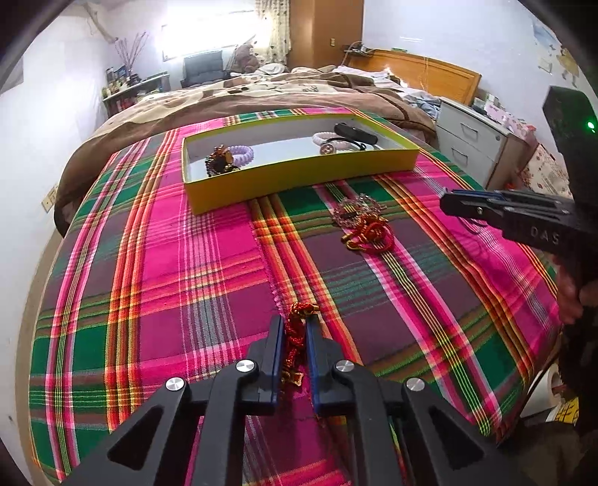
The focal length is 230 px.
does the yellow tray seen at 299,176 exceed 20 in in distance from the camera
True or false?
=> False
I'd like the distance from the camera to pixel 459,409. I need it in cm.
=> 8.7 cm
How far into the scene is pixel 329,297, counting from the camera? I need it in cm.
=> 14.3 cm
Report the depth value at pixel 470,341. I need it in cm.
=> 11.7 cm
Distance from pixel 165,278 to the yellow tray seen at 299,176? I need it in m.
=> 0.147 m
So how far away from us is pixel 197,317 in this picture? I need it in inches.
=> 5.1 in
